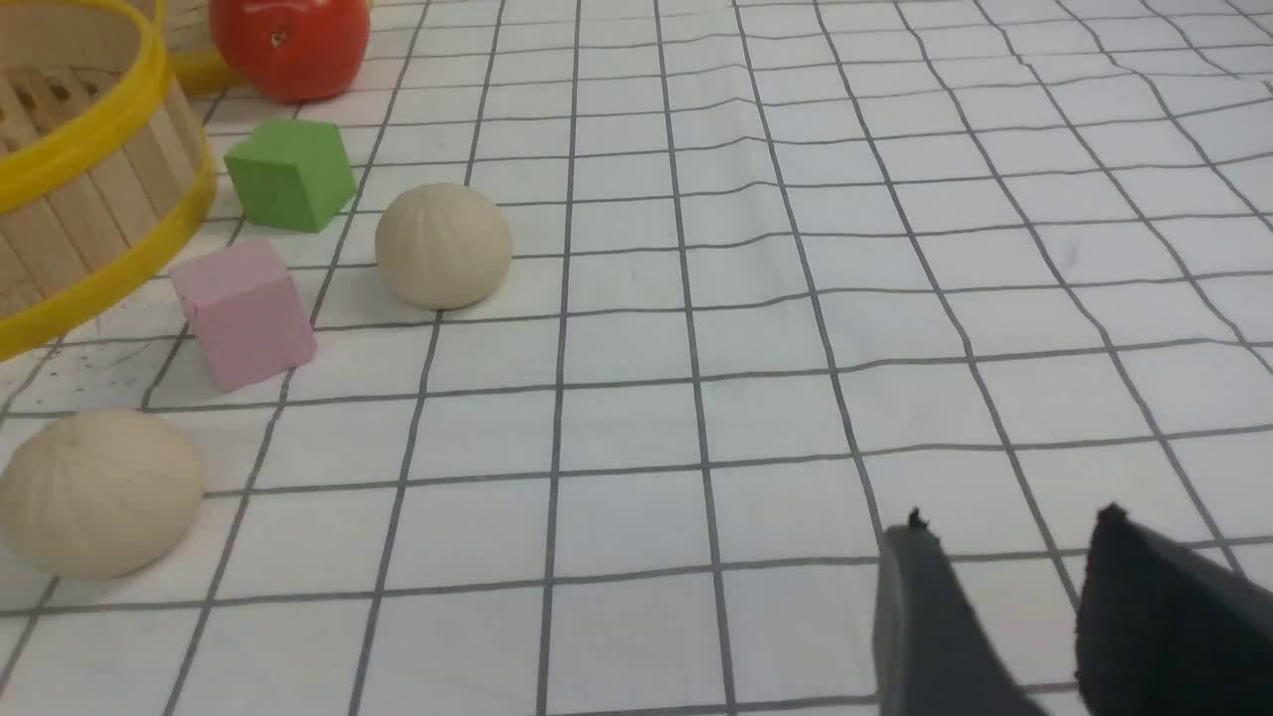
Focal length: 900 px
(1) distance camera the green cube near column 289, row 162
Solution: 37.0 cm, roughly.
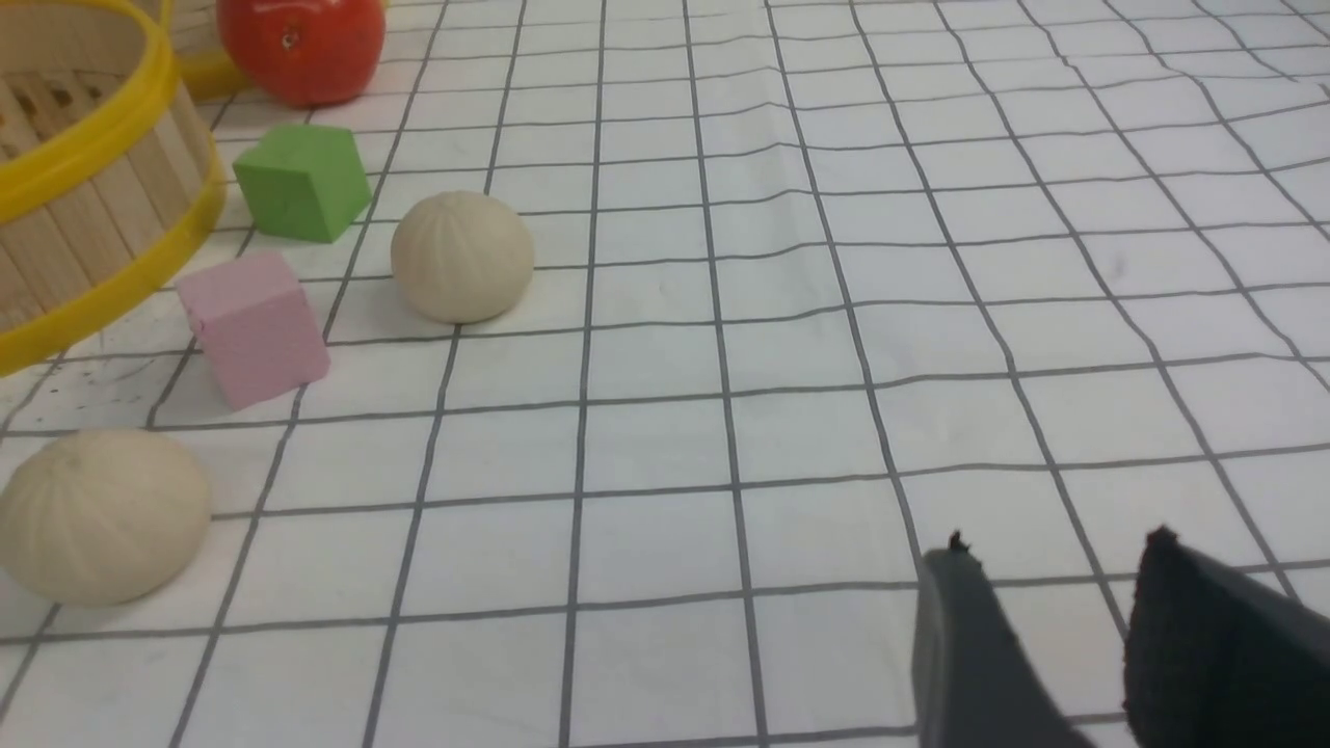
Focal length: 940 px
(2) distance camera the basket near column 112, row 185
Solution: 34.6 cm, roughly.
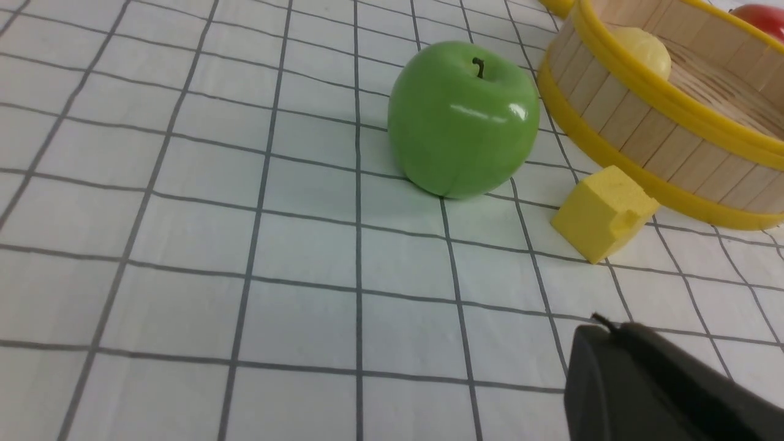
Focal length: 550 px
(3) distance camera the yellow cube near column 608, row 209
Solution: 28.7 cm, roughly.
